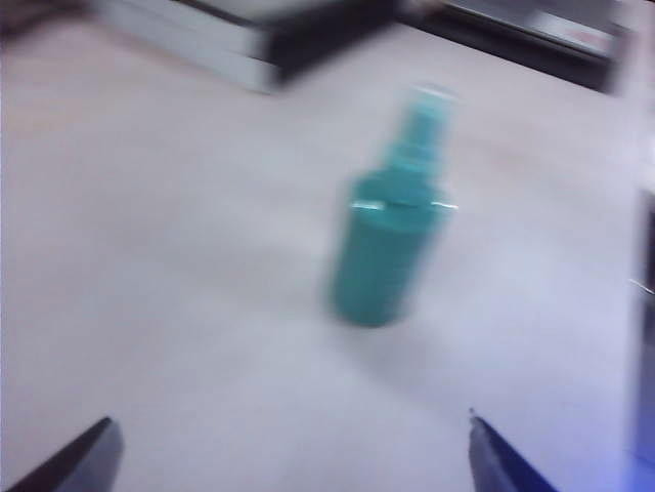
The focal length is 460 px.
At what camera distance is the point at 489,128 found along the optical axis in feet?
1.422

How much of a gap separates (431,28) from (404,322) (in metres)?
0.486

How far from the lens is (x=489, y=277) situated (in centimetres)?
28.8

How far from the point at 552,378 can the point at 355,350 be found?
4.04 inches

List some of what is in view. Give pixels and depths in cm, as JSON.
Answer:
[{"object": "sprayer", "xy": [391, 236], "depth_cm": 20.1}]

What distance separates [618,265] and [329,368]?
22.1cm

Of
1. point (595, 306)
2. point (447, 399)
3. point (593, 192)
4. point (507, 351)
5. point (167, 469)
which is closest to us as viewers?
point (167, 469)

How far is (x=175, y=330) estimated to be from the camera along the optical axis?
224 mm

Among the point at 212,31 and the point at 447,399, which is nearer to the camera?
the point at 447,399

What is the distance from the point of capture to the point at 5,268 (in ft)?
0.770

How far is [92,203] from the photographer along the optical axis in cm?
27.9

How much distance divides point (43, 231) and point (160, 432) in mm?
141

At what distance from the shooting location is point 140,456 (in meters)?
0.180

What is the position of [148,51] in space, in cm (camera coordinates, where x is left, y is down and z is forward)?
(17.6, -18.3, 43.9)

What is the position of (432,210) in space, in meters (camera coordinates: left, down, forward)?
(-0.042, -0.016, 0.204)

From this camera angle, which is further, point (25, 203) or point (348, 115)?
point (348, 115)

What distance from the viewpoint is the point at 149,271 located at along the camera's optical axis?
24.8 centimetres

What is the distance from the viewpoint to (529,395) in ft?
0.757
